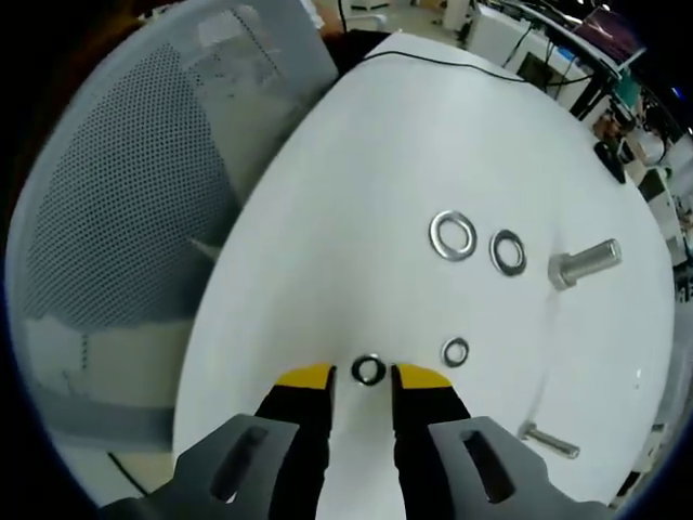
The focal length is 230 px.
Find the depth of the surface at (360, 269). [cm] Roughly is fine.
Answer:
about 14cm
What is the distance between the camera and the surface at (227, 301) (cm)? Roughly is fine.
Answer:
about 13cm
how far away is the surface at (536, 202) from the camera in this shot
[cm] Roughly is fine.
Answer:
about 15cm
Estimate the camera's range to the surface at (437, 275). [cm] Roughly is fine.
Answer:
about 14cm
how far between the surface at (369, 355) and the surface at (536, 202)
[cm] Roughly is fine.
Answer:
about 19cm
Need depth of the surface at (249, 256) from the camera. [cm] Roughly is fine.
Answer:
about 14cm
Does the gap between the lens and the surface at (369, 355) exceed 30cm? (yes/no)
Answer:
no
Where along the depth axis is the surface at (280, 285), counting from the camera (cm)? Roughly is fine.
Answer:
about 13cm
